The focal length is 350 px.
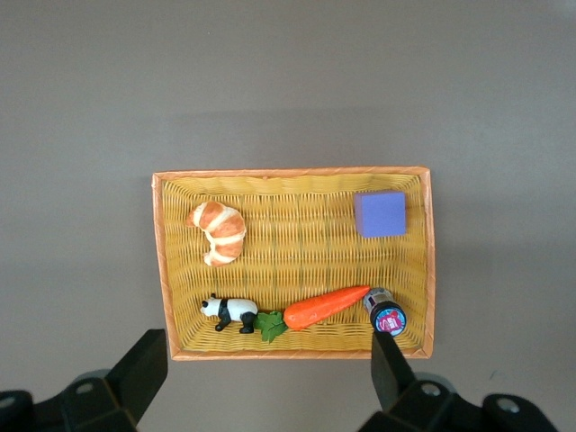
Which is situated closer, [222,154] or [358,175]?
[358,175]

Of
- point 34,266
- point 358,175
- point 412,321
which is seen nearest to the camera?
point 358,175

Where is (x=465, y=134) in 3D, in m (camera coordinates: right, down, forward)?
(0.273, -0.133, 0.542)

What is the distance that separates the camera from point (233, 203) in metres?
0.56

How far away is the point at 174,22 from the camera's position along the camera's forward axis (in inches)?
20.98

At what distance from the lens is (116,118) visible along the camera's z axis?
55.1cm

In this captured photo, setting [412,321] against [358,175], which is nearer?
[358,175]

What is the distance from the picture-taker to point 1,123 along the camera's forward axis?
0.56m

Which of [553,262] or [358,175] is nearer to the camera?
[358,175]

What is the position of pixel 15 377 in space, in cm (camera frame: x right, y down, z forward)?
(-48.0, 27.5, 60.4)

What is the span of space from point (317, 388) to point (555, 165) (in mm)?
531

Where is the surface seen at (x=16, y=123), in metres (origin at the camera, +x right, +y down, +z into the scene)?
(-0.440, -0.154, 0.555)

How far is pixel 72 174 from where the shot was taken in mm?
563

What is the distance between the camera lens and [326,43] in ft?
1.74

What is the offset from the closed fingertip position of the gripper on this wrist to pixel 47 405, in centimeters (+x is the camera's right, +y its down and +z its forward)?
(-6.3, -0.6, -6.0)

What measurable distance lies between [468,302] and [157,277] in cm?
51.6

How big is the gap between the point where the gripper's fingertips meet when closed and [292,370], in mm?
471

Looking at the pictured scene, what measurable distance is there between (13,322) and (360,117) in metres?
0.68

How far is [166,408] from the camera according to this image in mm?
606

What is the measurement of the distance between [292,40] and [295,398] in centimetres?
58.6

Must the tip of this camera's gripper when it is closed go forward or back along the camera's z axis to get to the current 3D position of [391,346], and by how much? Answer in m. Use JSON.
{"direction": "back", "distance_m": 0.031}

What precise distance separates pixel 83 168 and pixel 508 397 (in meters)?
0.62

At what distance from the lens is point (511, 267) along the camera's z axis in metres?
0.56

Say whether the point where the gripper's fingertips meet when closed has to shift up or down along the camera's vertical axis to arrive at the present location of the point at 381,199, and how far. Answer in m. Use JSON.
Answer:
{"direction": "up", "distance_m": 0.091}

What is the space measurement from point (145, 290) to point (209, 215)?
0.19 m

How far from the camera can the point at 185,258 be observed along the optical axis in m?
0.55

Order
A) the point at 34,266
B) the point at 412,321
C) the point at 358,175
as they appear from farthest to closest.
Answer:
the point at 34,266 → the point at 412,321 → the point at 358,175
